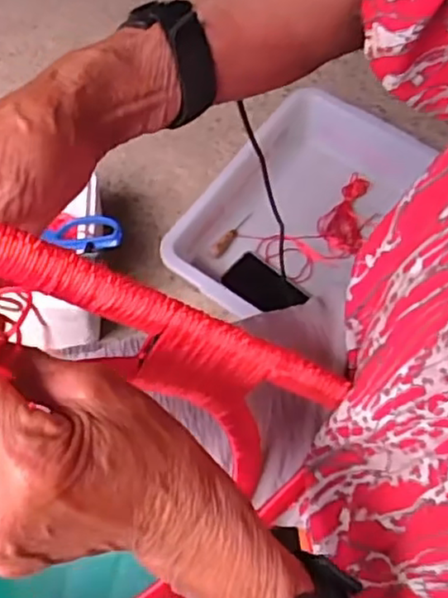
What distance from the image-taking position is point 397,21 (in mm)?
341

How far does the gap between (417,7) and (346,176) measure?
0.795 m

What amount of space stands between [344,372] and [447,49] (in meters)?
0.210

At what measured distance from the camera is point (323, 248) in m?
1.030

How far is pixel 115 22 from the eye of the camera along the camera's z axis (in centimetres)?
127.4

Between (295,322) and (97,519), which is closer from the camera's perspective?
(97,519)

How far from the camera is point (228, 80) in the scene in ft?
1.153

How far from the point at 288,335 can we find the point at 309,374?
6.9 centimetres

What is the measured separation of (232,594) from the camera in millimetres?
258

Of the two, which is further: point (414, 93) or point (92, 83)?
point (414, 93)

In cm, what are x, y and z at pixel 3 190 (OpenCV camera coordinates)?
(-9.1, -4.5, 26.0)

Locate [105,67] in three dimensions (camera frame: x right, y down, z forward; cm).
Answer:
(-5.6, -11.0, 29.8)

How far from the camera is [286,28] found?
352mm

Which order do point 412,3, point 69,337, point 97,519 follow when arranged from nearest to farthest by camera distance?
point 97,519
point 412,3
point 69,337

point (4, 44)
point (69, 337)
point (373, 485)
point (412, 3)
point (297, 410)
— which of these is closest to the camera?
point (412, 3)

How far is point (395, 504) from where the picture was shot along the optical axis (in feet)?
1.174

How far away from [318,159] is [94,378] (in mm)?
919

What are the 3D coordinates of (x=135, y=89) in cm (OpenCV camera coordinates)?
(-4.4, -10.4, 31.5)

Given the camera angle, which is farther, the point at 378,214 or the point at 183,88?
the point at 378,214

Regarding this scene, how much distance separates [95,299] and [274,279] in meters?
0.746

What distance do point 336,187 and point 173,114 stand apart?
81.6 cm

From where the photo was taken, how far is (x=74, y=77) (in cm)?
29.2

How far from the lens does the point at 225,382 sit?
358mm
